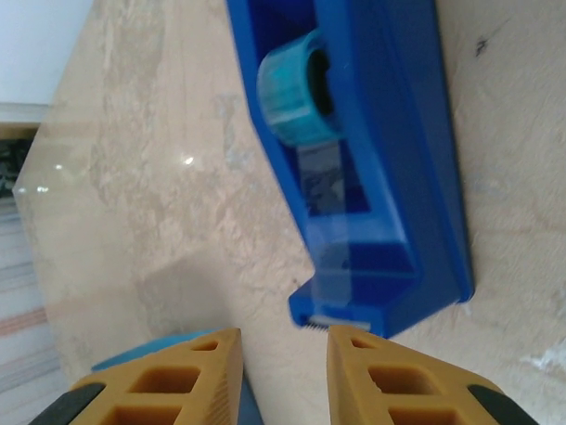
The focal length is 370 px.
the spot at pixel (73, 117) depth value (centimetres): 46.6
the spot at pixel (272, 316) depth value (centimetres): 26.2
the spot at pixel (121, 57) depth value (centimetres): 35.2
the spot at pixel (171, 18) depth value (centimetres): 28.5
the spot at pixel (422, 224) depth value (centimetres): 13.3
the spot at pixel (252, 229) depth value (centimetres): 26.0
